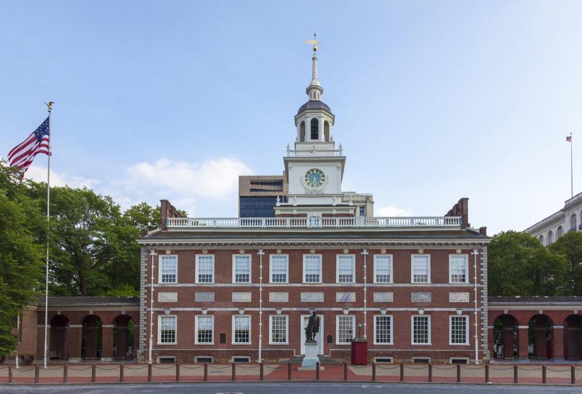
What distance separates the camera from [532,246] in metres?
62.6

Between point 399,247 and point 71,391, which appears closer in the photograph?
point 71,391

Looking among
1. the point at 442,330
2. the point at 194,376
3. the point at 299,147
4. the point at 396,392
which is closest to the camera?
the point at 396,392

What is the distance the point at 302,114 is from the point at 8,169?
24.9 metres

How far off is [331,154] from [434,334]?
2043 cm

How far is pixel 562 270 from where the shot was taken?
58.1m

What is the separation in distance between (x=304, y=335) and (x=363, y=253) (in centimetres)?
665

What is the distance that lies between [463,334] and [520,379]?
424 inches

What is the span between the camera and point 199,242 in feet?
141

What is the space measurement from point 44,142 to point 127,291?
64.4ft

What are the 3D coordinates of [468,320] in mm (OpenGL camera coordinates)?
(11595, -8019, -42094)

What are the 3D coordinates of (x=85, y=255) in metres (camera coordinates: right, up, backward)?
(-18.31, -5.19, -57.62)

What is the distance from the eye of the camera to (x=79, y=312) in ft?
148

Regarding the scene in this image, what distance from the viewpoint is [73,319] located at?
1784 inches

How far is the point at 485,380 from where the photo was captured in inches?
1200

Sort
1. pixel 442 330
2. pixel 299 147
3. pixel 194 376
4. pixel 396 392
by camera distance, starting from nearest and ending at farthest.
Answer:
1. pixel 396 392
2. pixel 194 376
3. pixel 442 330
4. pixel 299 147

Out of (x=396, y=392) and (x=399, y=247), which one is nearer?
(x=396, y=392)

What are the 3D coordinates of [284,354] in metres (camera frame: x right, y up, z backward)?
(-0.45, -10.25, -42.16)

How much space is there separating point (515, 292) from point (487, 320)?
50.1 ft

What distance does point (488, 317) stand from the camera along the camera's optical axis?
4403 centimetres

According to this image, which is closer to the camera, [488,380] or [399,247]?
[488,380]

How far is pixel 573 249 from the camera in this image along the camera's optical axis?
61812mm

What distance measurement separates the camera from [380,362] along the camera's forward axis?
41875 mm
